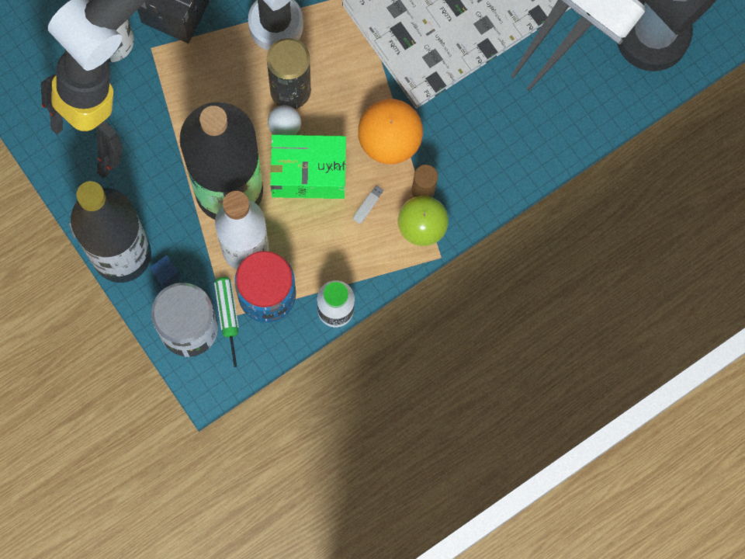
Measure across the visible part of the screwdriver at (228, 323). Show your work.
True size ≈ 11.4 cm
Edge pixels: (222, 277), (235, 367)
Apparent size = √((235 − 222)² + (367 − 277)²) = 91 px
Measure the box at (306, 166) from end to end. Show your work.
True size ≈ 9.2 cm
Edge pixels: (271, 166), (345, 167)
Apparent size = √((345 − 271)² + (167 − 166)²) = 74 px
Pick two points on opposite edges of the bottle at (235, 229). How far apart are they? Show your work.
True size ≈ 5.9 cm
Edge pixels: (217, 235), (265, 221)
Apparent size = √((265 − 217)² + (235 − 221)²) = 50 px
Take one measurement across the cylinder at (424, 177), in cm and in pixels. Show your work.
True size ≈ 3.9 cm
Edge pixels: (422, 195), (427, 165)
Apparent size = √((427 − 422)² + (195 − 165)²) = 30 px
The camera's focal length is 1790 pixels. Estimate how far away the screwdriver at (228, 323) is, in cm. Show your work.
Distance from the camera = focal length × true size / apparent size = 1790 × 11.4 / 91 = 224.2 cm
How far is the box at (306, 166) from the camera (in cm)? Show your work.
Distance from the camera = focal length × true size / apparent size = 1790 × 9.2 / 74 = 222.5 cm
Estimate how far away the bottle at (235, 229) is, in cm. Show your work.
Distance from the camera = focal length × true size / apparent size = 1790 × 5.9 / 50 = 211.2 cm
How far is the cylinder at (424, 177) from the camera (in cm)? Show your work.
Distance from the camera = focal length × true size / apparent size = 1790 × 3.9 / 30 = 232.7 cm
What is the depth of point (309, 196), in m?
2.280
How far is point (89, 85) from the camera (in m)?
1.963
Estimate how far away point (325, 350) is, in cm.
288.4
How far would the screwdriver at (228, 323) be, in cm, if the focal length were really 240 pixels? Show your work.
Distance from the camera = focal length × true size / apparent size = 240 × 11.4 / 91 = 30.1 cm
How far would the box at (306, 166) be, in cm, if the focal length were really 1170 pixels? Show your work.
Distance from the camera = focal length × true size / apparent size = 1170 × 9.2 / 74 = 145.5 cm
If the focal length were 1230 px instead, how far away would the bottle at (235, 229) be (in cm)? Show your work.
Distance from the camera = focal length × true size / apparent size = 1230 × 5.9 / 50 = 145.1 cm
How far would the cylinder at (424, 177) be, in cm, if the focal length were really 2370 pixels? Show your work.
Distance from the camera = focal length × true size / apparent size = 2370 × 3.9 / 30 = 308.1 cm
